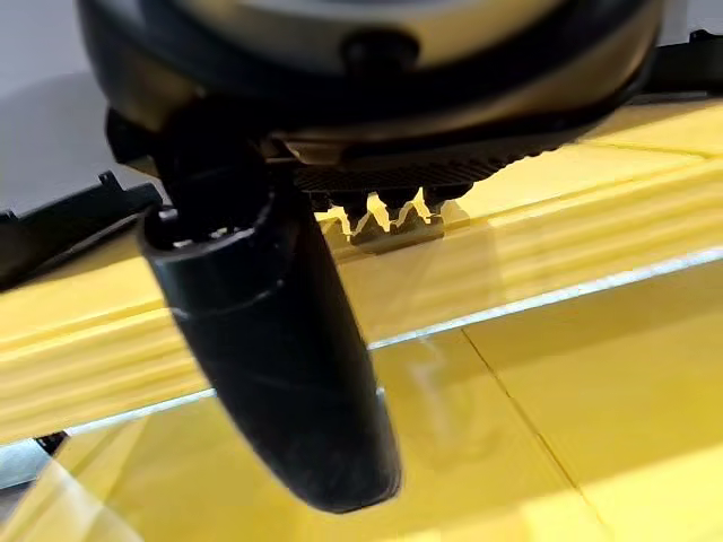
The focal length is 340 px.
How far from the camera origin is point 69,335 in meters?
0.143

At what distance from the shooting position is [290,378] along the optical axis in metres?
0.067

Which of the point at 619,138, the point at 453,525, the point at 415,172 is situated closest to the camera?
the point at 415,172

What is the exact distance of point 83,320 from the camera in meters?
0.142

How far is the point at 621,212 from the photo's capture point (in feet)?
0.496

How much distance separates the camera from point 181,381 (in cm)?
15.4

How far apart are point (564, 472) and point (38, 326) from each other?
44.6cm

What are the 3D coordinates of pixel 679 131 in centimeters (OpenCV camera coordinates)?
(17.9, -8.5, 18.9)

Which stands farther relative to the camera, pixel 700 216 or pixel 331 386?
pixel 700 216

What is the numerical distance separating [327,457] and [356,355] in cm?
2.4

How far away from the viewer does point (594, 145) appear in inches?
7.95

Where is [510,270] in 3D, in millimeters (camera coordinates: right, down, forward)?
(66, -5, 151)

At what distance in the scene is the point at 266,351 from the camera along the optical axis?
6.4cm

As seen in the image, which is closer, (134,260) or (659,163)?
(659,163)

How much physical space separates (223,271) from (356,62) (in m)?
0.038

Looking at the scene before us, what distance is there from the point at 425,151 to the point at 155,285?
0.144 metres

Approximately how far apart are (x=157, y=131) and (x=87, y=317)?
0.124m

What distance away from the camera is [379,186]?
73mm

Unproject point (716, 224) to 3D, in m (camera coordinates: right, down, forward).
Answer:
(0.169, -0.028, 0.159)

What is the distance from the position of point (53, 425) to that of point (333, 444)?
0.566 ft

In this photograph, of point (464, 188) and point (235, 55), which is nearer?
point (235, 55)

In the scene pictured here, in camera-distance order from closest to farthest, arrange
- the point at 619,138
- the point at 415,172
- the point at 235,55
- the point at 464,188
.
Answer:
the point at 235,55, the point at 415,172, the point at 464,188, the point at 619,138

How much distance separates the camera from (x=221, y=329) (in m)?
0.061
